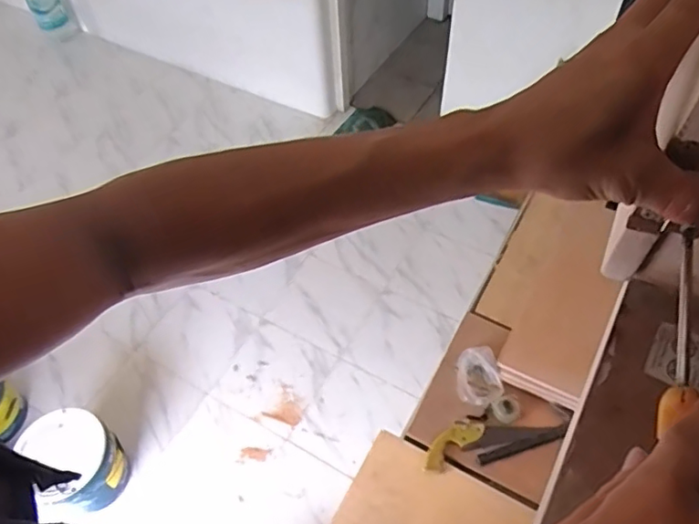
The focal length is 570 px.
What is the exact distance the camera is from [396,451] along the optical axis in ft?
4.144

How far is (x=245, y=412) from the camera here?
1968 mm

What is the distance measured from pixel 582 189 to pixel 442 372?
111.1 cm

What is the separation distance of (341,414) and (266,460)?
294 mm

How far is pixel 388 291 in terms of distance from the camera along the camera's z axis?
7.262ft

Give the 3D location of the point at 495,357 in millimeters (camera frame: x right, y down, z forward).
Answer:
(343, 225, 1339)

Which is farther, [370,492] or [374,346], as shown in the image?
[374,346]

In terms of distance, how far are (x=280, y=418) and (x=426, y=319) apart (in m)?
0.639

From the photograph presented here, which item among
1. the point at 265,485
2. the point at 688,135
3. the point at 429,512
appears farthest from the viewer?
the point at 265,485

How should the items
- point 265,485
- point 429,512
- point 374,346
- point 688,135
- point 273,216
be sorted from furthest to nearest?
point 374,346
point 265,485
point 429,512
point 273,216
point 688,135

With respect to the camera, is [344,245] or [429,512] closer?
[429,512]

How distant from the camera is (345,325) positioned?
2.225m

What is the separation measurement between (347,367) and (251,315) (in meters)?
0.418

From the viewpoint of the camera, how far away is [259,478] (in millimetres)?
1863

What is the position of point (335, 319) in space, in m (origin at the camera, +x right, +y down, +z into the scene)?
(-0.055, 0.223, 2.223)

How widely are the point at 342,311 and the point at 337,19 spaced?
1258 millimetres

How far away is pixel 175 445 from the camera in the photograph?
1934mm

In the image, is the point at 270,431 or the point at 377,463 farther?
the point at 270,431

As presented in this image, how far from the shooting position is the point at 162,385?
6.652 ft

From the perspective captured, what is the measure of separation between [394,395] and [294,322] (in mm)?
488

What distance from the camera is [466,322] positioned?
145.1cm

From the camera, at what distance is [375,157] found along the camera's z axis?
1.016ft

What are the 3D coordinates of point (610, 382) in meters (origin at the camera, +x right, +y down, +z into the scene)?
(0.149, 0.069, 0.325)
